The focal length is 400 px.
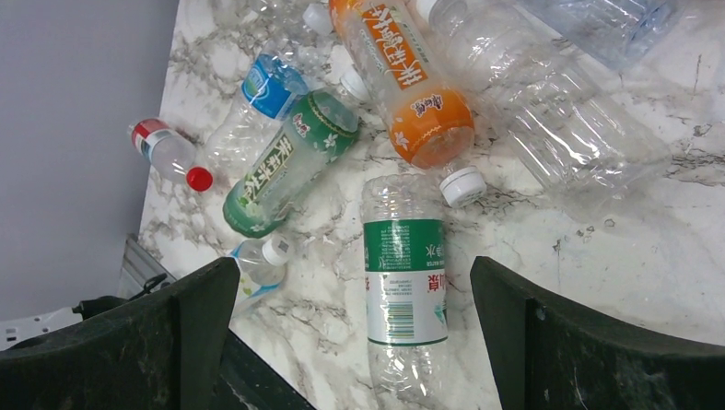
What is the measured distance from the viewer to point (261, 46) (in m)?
0.529

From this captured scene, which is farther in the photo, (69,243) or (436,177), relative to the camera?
(69,243)

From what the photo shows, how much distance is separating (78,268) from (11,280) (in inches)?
3.71

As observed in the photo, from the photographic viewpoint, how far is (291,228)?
465 millimetres

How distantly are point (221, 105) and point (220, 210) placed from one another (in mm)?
153

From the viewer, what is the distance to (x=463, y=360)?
12.42 inches

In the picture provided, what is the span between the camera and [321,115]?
0.359m

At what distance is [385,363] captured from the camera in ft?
0.947

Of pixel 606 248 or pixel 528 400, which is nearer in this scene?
pixel 528 400

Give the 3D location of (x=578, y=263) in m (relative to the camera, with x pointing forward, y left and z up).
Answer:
(0.266, -0.146, -0.039)

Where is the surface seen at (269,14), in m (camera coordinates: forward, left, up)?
(0.520, 0.120, 0.246)

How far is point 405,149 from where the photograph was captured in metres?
0.296

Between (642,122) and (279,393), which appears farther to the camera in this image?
(279,393)

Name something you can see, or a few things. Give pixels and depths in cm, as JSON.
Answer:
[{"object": "green-labelled bottle", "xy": [403, 275], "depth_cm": 28.9}]

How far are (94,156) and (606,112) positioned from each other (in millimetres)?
781

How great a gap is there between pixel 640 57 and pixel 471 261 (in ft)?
0.586

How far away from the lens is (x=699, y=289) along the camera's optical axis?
0.730 feet

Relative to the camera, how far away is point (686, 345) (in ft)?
0.218
